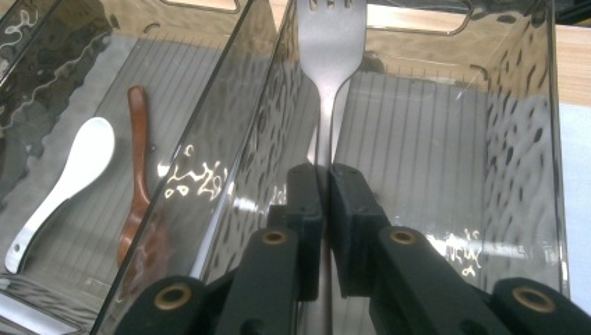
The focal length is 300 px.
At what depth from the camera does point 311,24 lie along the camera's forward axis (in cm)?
9.2

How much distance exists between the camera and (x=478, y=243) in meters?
0.201

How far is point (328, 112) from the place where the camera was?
91 millimetres

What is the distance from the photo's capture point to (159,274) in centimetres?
18.0

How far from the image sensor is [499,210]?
18.6 cm

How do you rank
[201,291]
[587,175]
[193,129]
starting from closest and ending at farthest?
[201,291]
[193,129]
[587,175]

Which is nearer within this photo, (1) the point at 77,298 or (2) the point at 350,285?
(2) the point at 350,285

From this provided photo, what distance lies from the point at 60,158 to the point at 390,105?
284mm

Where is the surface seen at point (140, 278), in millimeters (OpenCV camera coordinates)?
(-84, 60, 162)

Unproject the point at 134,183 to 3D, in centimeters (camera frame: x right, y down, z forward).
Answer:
(-12.5, 1.2, 23.5)

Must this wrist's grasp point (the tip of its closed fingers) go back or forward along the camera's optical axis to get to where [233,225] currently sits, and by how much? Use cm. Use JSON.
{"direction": "forward", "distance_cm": 5.5}

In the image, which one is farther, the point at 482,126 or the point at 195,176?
the point at 482,126

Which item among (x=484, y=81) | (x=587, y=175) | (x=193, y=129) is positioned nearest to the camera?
(x=193, y=129)

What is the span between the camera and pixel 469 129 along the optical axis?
0.230 m

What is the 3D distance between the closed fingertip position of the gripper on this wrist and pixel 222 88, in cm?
11.5

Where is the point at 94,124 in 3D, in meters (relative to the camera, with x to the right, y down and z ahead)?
(-0.164, -0.035, 0.246)

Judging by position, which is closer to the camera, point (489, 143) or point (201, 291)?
point (201, 291)

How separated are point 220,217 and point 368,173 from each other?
12.1 cm

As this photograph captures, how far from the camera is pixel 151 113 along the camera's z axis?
0.270 metres

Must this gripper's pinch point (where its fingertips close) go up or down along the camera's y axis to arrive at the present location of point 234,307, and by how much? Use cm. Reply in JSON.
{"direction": "down", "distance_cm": 1.6}

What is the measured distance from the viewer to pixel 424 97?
0.244 m

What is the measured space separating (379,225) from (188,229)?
158 millimetres

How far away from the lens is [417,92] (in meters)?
0.246

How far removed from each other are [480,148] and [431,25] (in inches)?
3.86

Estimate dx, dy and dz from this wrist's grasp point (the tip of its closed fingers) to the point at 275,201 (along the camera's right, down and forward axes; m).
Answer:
(-0.024, 0.018, 0.113)

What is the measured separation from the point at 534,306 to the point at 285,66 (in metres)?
0.191
